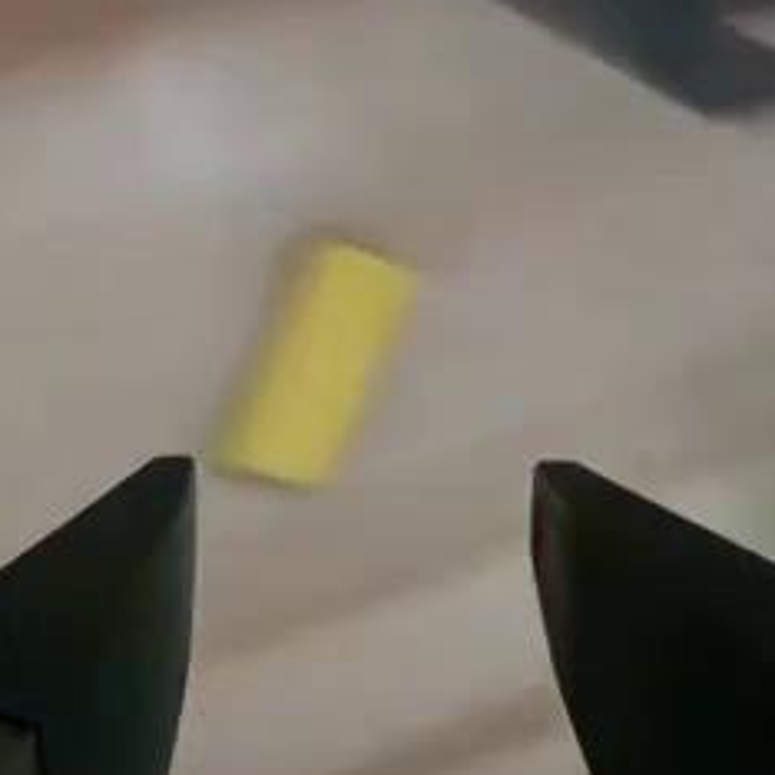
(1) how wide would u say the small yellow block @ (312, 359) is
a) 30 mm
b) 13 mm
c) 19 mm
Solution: a) 30 mm
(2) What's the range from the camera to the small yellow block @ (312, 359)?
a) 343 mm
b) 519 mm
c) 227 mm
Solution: c) 227 mm
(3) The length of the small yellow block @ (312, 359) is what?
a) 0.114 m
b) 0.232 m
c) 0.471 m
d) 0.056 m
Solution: d) 0.056 m
